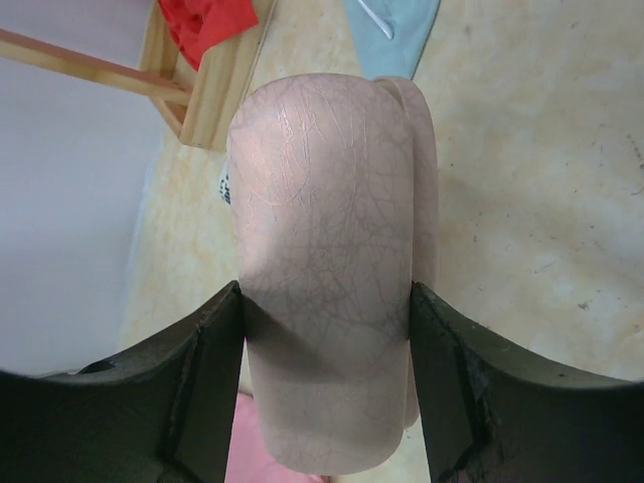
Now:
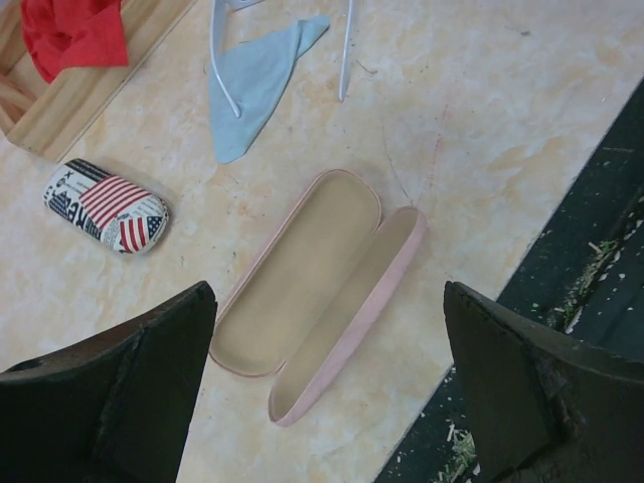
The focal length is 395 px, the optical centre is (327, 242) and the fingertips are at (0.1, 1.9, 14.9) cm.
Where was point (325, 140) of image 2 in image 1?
[529, 27]
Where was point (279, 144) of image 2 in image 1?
[454, 57]
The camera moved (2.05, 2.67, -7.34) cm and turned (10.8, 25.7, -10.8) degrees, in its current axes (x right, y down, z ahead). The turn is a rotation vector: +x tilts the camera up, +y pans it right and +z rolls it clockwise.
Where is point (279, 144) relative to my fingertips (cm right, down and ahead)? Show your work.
Same point in image 1: (454, 57)
Lens distortion: small, but the parallax is too slight for a reliable depth
Estimated depth ~ 34.9 cm
Right of the camera = (x - centre x) * depth / focal length = (279 - 327) * 34.9 / 395 = -4.2 cm
Down from the camera = (y - centre y) * depth / focal length = (144 - 242) * 34.9 / 395 = -8.7 cm
Offset = (right, down, depth) - fingertips = (-4.2, -8.7, 34.9) - (0.1, 1.9, 14.9) = (-4.3, -10.6, 20.0) cm
Would closing now pinch that exact spot? no
